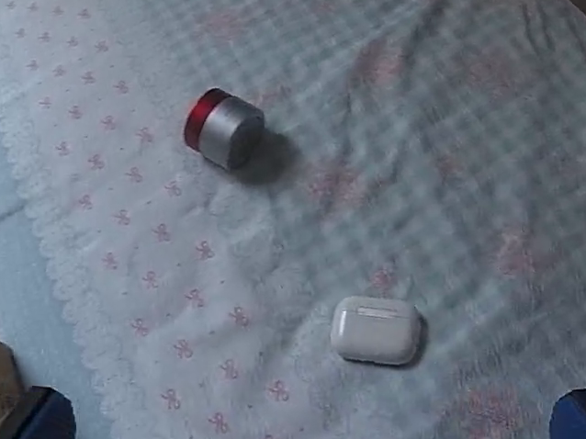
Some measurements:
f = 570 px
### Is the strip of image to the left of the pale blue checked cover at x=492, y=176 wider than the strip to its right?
yes

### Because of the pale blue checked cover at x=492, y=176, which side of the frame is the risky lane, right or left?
right

